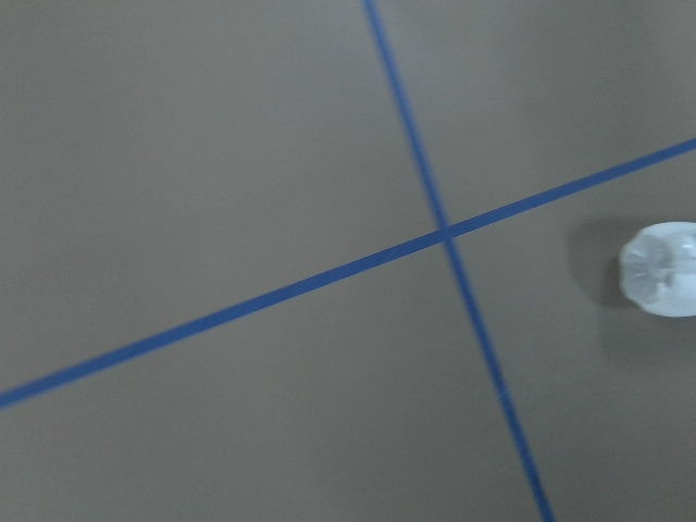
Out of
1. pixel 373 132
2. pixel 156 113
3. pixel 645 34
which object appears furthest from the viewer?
pixel 645 34

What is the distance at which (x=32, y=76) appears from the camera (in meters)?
0.36

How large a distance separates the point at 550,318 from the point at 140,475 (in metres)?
0.34

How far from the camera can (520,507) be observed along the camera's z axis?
1.338ft

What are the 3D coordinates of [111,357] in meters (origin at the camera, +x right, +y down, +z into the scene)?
(-0.168, 0.067, 0.359)

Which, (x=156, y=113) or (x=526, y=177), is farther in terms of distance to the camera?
(x=526, y=177)

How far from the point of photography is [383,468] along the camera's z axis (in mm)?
390

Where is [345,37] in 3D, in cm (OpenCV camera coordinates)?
(-0.2, -18.4, 41.2)

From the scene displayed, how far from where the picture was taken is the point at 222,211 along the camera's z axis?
15.04 inches

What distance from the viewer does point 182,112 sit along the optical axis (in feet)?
1.25

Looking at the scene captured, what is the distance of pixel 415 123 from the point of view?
420 mm

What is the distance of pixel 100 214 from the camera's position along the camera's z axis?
366 mm

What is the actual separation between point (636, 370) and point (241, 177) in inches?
14.66

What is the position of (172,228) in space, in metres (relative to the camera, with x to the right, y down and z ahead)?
(-0.130, -0.025, 0.374)

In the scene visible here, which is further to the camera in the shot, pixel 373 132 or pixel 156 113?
pixel 373 132

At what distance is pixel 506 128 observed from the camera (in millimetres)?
436

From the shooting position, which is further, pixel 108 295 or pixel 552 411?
pixel 552 411

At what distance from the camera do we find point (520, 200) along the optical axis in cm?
43.3

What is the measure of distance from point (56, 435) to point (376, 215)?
281mm

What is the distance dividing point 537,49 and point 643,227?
18.6cm

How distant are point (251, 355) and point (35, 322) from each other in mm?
151

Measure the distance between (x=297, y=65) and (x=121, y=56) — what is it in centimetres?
13.2

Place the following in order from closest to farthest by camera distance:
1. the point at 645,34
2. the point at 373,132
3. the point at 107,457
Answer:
1. the point at 107,457
2. the point at 373,132
3. the point at 645,34
